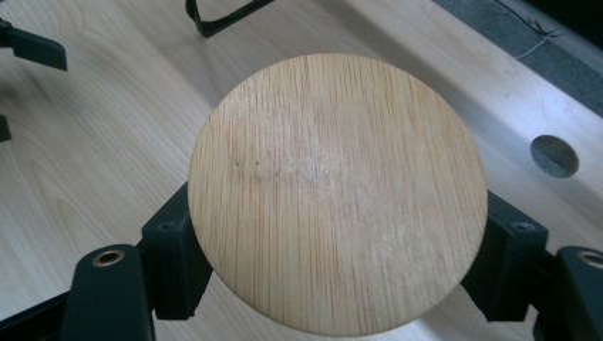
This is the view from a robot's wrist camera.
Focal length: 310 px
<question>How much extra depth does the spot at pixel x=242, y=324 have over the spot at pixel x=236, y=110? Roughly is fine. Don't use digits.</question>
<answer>One hundred seventy-nine millimetres</answer>
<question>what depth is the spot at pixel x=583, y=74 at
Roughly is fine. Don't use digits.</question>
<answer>One thousand three hundred eleven millimetres</answer>
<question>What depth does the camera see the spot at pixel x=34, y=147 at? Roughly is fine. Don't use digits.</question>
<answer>Two hundred ninety-seven millimetres</answer>
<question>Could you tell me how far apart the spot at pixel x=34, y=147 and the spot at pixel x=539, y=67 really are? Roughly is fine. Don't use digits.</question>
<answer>One thousand six hundred ninety millimetres</answer>
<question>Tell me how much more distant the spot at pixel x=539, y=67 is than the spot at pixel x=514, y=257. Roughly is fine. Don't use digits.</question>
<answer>One thousand two hundred forty-eight millimetres</answer>
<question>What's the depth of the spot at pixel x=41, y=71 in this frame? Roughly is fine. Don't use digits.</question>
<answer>Three hundred twenty-seven millimetres</answer>
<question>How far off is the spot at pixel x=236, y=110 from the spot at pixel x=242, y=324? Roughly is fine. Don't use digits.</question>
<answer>Two hundred thirty millimetres</answer>
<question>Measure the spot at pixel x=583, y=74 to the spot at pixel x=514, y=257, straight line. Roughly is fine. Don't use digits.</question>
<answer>One thousand seven hundred fifty-three millimetres</answer>
